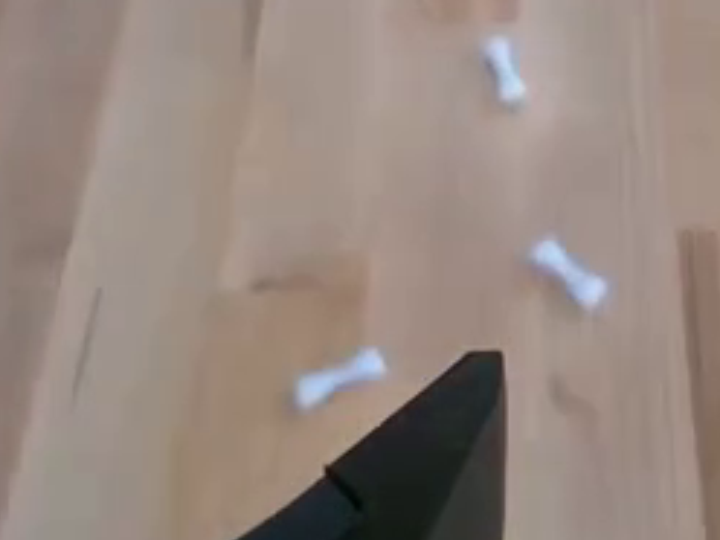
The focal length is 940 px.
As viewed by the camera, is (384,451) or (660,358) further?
(660,358)

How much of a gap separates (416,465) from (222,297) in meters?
0.207

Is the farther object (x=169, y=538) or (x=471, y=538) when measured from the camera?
(x=169, y=538)

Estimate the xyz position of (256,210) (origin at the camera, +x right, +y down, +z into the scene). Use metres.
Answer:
(-0.029, -0.018, 0.288)

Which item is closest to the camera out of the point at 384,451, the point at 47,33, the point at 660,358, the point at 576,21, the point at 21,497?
the point at 384,451

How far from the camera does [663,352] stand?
239 millimetres

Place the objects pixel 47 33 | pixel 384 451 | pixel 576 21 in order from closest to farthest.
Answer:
pixel 384 451
pixel 576 21
pixel 47 33

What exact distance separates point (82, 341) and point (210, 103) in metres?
0.083

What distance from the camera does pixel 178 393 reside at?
0.267 metres

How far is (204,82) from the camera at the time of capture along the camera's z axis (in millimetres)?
315

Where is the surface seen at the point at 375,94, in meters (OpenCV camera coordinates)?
(0.006, -0.055, 0.298)

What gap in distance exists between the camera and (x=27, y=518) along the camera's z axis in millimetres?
262

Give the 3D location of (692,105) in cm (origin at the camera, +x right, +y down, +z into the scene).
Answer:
(9.9, -5.0, 27.0)

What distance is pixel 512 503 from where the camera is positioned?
0.232 meters

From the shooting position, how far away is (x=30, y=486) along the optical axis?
26.6 cm

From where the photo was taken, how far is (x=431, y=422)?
0.084m

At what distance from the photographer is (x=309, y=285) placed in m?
0.273

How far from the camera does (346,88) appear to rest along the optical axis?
0.989ft

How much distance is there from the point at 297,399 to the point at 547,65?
126 mm

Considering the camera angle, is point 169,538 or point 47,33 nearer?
point 169,538

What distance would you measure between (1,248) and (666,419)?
0.198 m

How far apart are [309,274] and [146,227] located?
53 mm

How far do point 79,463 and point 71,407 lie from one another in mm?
16
